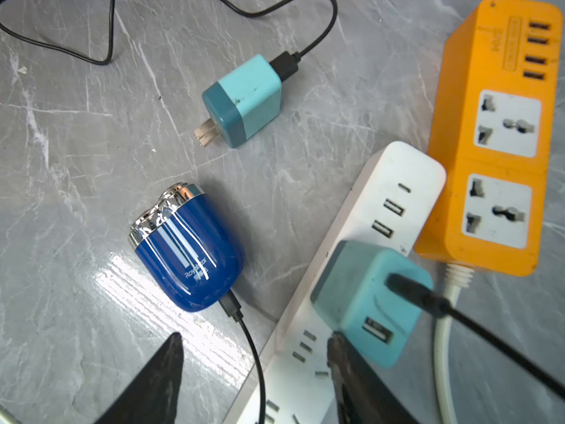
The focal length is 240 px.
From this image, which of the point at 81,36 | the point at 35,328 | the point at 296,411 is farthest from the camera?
the point at 81,36

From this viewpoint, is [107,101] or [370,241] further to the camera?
[107,101]

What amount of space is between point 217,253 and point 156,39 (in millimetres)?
175

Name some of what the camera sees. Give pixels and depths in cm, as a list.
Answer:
- teal adapter [367, 299]: 10.3 cm
- white power strip [393, 191]: 15.4 cm
- blue electric shaver [185, 247]: 13.5 cm
- orange power strip [494, 138]: 15.5 cm

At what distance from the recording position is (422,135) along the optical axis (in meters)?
0.19

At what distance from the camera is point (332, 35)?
0.630 feet

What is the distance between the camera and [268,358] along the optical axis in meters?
0.14

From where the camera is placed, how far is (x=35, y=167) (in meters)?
0.17

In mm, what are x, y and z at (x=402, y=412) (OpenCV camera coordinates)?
(29, 47, 65)

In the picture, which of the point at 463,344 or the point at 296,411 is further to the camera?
the point at 463,344

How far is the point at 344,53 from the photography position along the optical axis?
19.1 centimetres

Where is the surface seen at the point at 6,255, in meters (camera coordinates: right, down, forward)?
(-0.212, 0.031, 0.163)

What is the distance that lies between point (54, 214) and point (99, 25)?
151 millimetres

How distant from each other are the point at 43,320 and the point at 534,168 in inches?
13.05

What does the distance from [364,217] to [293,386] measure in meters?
0.10

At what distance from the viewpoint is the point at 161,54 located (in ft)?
0.61

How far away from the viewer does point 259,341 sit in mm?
165

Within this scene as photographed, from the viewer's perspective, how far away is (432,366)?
17.0cm
